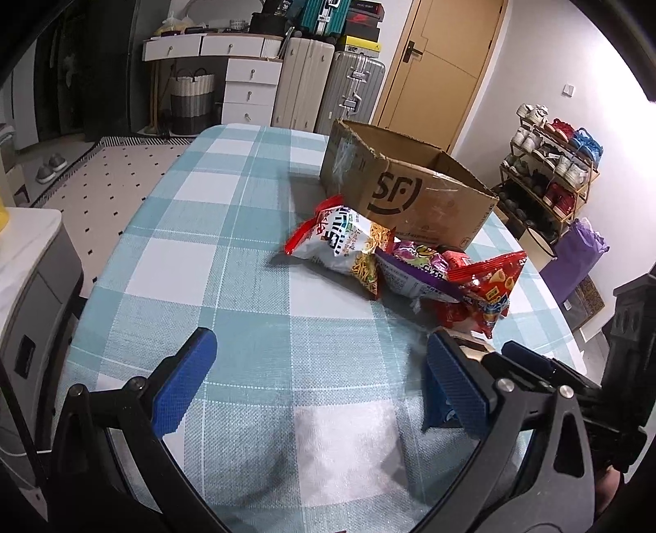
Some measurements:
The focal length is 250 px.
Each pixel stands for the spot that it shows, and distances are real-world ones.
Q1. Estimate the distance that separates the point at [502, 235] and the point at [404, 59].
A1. It's about 208.3cm.

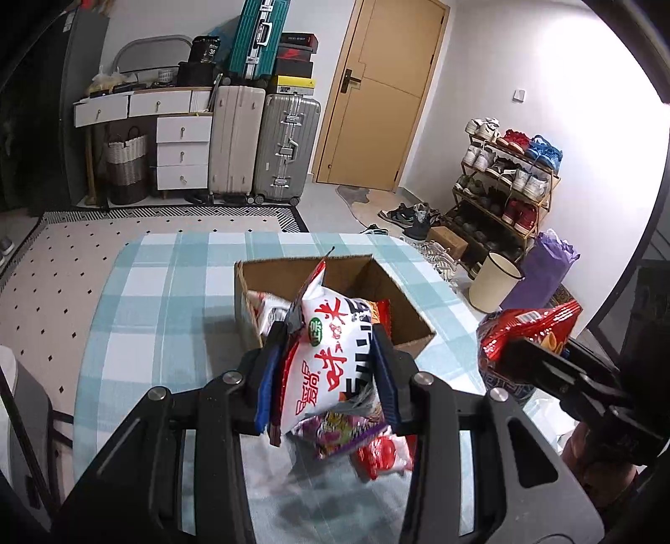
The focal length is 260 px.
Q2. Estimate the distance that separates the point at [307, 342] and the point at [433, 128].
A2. It's about 271.1cm.

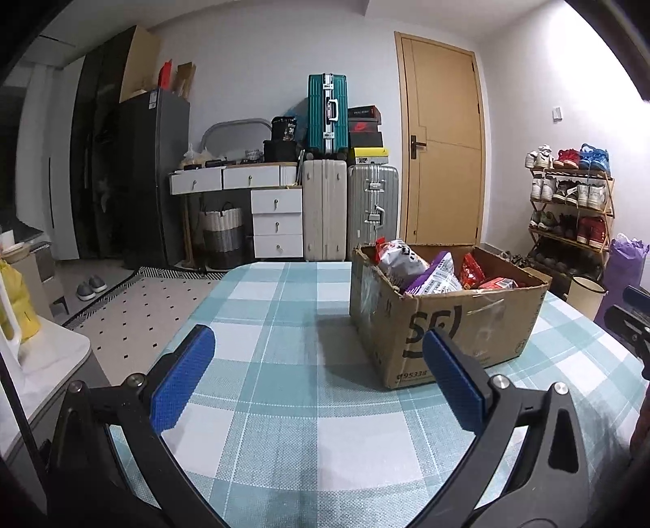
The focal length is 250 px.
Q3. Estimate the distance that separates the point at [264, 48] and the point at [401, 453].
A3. It's about 264.2cm.

